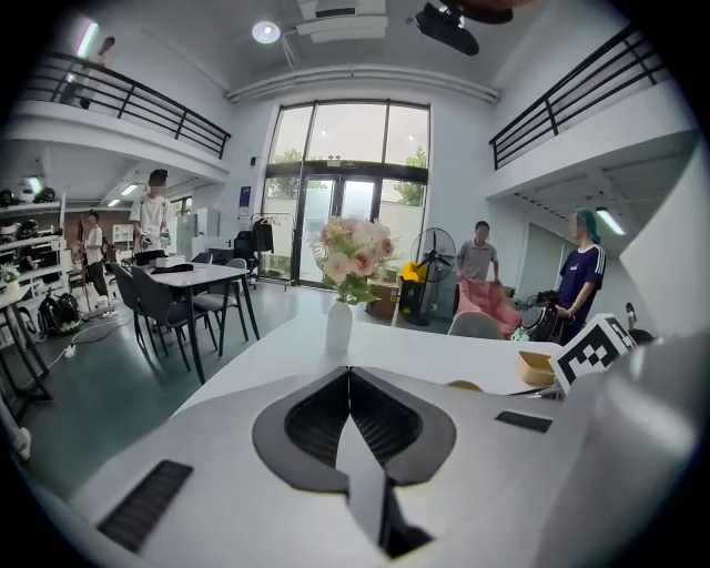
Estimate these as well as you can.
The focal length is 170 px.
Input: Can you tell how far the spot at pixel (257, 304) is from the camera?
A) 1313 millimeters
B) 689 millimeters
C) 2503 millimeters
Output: C
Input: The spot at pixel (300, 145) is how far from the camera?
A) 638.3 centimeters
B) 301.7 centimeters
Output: B
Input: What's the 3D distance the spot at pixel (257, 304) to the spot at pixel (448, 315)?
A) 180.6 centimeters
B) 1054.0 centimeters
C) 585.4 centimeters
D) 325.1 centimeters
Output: D
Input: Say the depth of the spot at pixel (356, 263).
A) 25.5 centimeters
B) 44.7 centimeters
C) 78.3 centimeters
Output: A
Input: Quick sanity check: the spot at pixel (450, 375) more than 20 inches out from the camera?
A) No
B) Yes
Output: A
